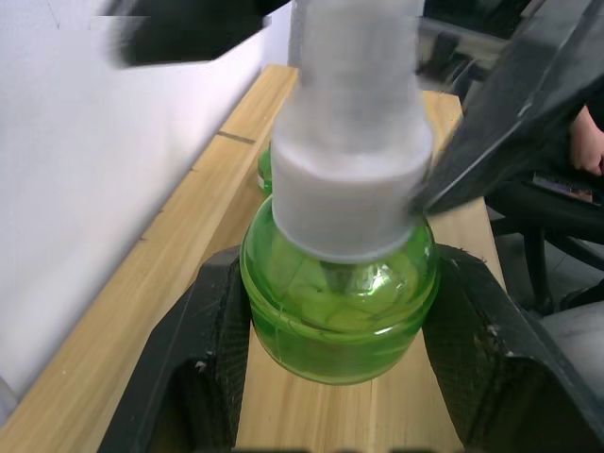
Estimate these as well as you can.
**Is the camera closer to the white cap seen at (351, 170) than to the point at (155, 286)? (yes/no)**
yes

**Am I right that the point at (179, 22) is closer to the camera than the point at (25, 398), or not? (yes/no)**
yes

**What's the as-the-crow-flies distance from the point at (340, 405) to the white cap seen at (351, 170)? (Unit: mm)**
201 mm

